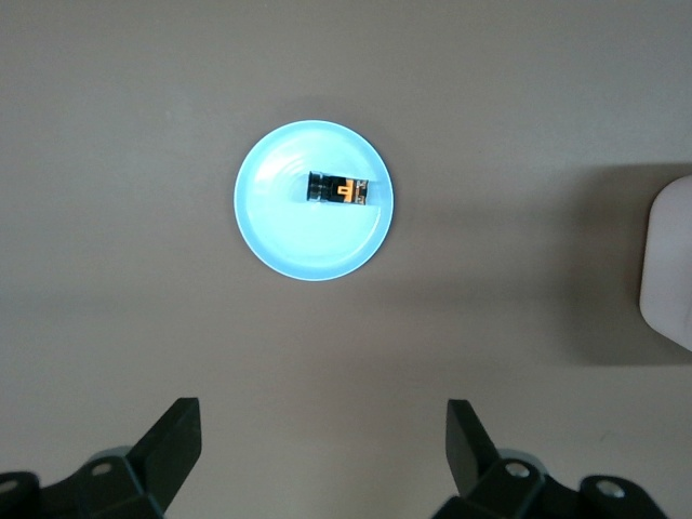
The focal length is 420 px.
how far is the light blue plate near (308, 240) off the gripper line vertically in the hand cam
Measure in inches.
up by 2.4

is the light blue plate near (308, 240) on the gripper's right side
Reply YES or NO.
NO

